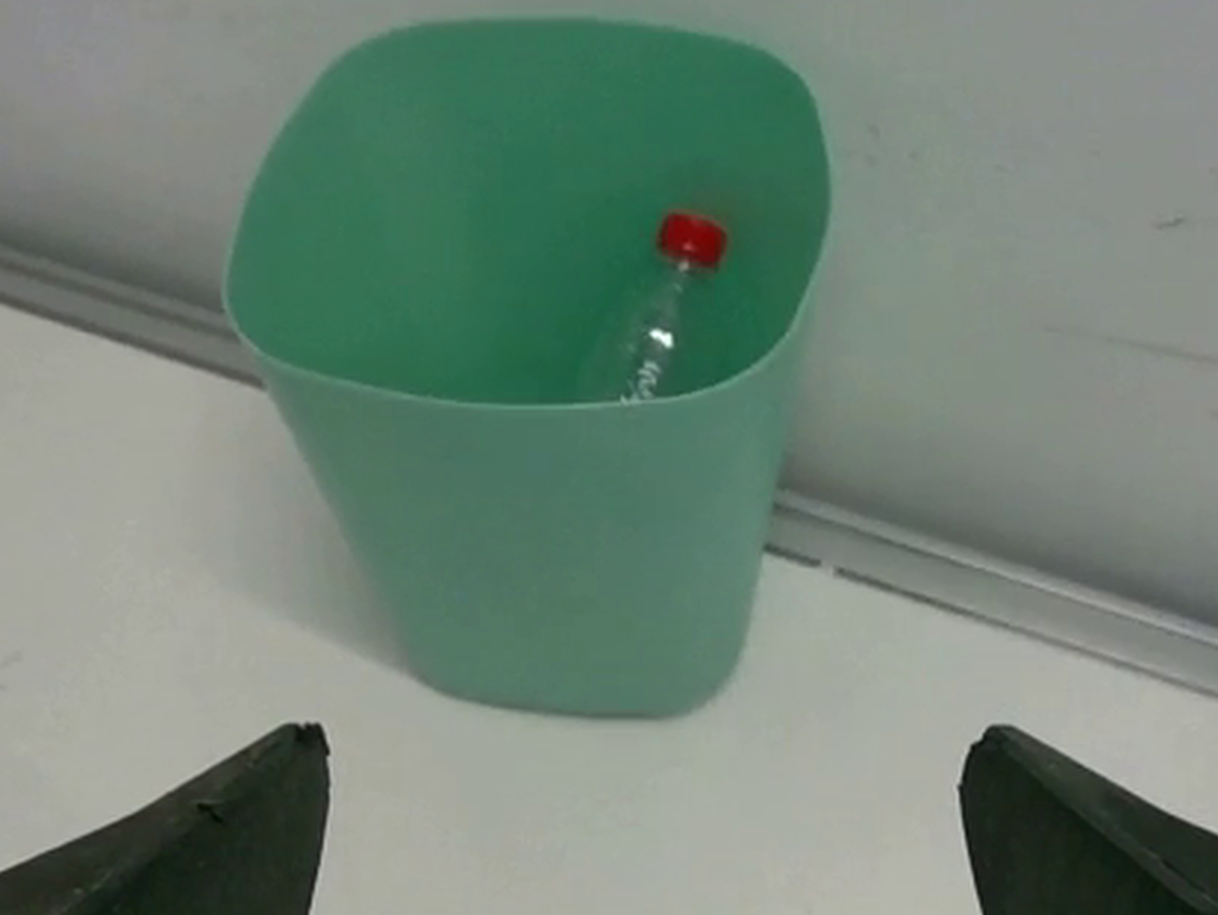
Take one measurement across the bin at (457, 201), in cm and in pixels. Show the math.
Real span ~ 31.4 cm
Edges: (444, 691), (568, 22)
Apparent span = sqrt((568 - 444)**2 + (691 - 22)**2) = 680 px
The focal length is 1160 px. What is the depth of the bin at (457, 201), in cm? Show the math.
Depth = focal length * real span / apparent span = 1160 * 31.4 / 680 = 53.6 cm
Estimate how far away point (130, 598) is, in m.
0.637
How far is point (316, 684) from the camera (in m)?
0.607
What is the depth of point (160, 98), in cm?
66.6
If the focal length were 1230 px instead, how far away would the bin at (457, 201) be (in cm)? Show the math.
Depth = focal length * real span / apparent span = 1230 * 31.4 / 680 = 56.8 cm
